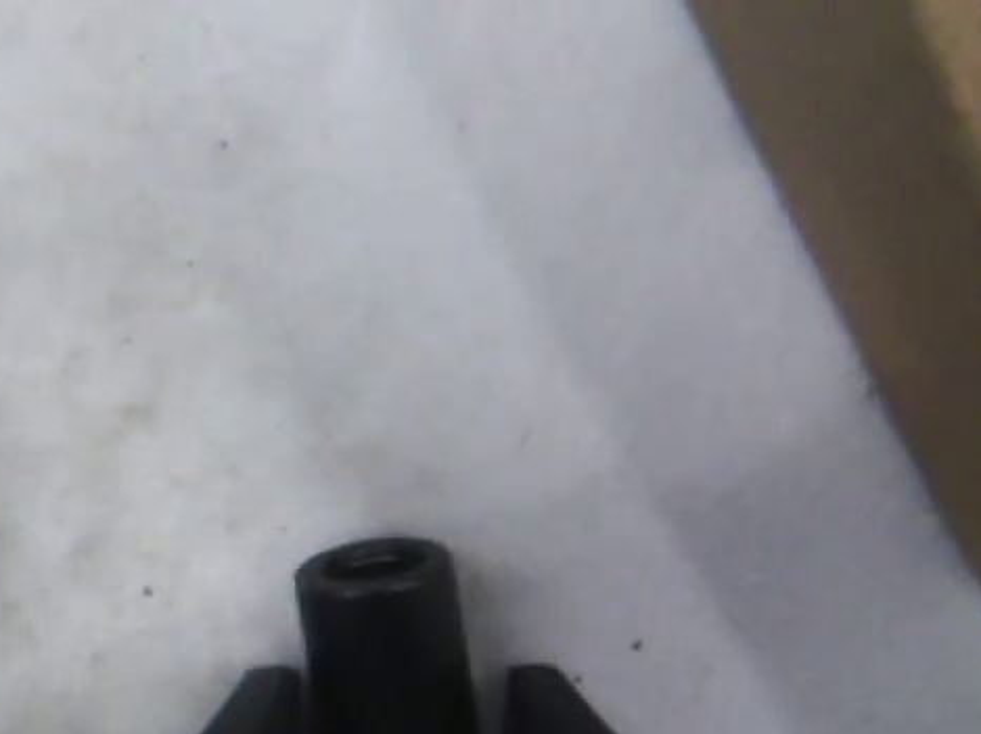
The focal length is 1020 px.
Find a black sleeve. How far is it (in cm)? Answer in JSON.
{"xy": [385, 651], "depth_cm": 10.5}
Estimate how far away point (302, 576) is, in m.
0.111
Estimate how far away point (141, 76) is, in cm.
10.6
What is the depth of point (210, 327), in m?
0.111
